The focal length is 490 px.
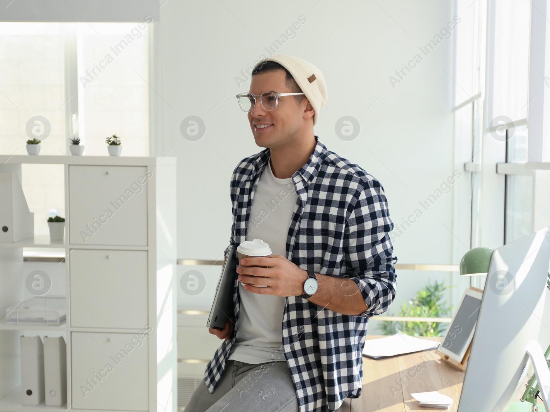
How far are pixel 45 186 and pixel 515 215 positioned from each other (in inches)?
143

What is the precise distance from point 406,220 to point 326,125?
3.47 ft

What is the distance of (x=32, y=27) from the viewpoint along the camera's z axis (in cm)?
410

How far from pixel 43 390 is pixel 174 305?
82cm

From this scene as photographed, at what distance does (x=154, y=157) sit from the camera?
2.42 metres

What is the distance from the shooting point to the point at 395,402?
152 cm

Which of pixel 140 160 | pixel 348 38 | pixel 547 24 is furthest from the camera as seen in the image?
pixel 348 38

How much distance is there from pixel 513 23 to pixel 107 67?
3.17m

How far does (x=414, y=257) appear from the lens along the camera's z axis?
4.14 meters

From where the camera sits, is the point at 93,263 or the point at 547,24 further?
the point at 93,263

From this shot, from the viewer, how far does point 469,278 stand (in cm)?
355

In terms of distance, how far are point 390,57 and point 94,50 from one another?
251 cm

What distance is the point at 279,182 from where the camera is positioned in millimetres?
1511

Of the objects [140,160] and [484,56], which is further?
[484,56]

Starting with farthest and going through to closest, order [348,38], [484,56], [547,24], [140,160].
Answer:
[348,38], [484,56], [140,160], [547,24]

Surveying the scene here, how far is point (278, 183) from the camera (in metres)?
1.51

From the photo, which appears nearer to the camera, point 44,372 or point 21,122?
point 44,372

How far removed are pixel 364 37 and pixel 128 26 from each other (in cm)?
199

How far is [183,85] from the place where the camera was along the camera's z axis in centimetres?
410

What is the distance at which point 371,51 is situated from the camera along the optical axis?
13.3 feet

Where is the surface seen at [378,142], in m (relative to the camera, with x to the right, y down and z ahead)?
(0.88, -0.54, 4.12)

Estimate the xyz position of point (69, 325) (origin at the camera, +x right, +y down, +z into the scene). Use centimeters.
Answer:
(-107, 62, 252)

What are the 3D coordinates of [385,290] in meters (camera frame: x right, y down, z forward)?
(0.29, 0.22, 1.27)
